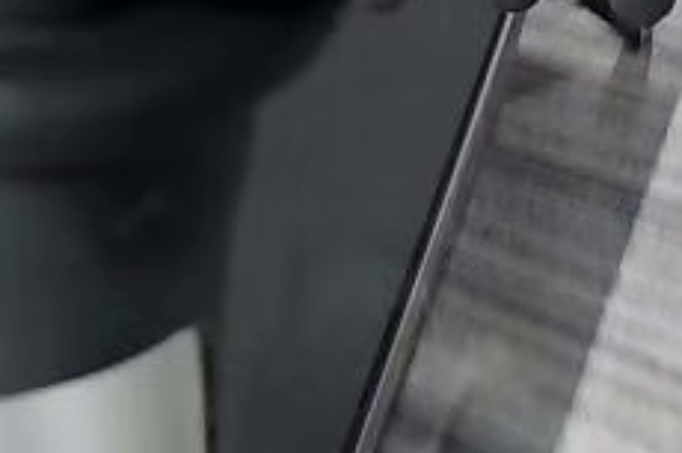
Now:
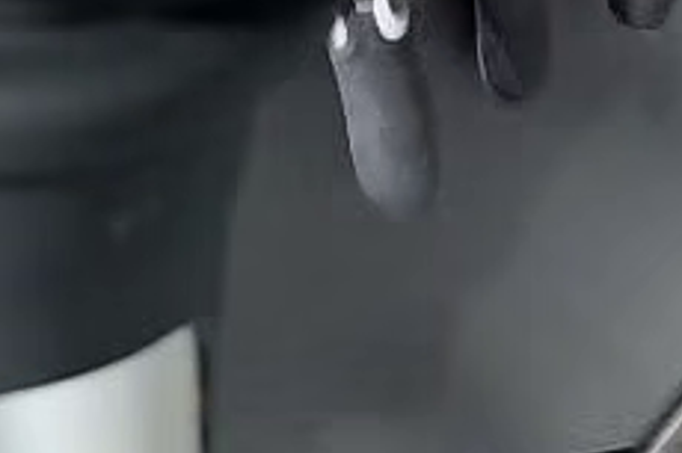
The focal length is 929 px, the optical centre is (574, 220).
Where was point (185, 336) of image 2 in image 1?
on the gripper
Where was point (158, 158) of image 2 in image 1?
on the gripper
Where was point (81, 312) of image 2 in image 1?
on the gripper
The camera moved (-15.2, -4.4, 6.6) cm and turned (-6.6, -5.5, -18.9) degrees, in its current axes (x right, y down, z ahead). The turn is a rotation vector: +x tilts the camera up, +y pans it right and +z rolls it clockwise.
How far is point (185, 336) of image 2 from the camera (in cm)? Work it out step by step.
Same point in image 1: it moves with the camera, so can't triangulate
Depth: about 7.1 cm
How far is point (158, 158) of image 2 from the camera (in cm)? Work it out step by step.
Same point in image 1: it moves with the camera, so can't triangulate
Depth: about 6.4 cm
